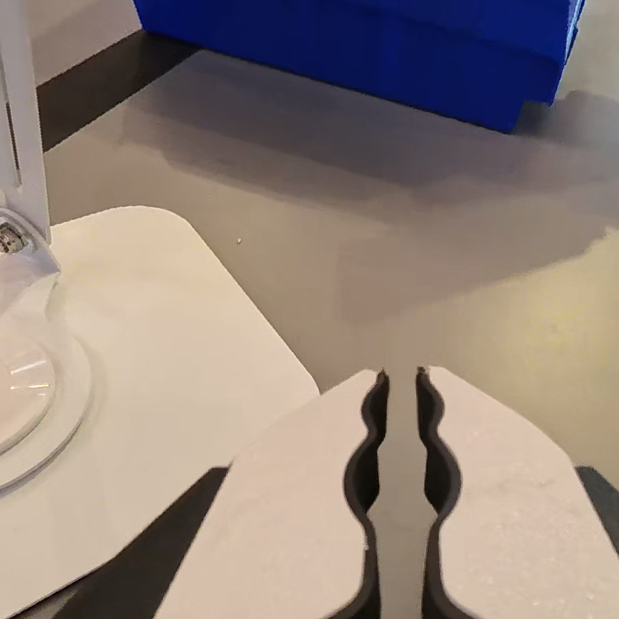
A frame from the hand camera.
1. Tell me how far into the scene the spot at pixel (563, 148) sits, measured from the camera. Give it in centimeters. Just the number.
35.7
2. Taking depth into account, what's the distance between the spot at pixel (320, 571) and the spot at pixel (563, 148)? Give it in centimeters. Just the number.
36.2
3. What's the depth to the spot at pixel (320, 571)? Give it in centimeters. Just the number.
6.9
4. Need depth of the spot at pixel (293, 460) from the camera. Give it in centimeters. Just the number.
9.4
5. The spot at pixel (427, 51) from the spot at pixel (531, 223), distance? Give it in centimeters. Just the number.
12.7
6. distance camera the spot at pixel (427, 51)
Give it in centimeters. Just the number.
35.4
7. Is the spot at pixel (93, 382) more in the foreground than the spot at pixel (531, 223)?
Yes
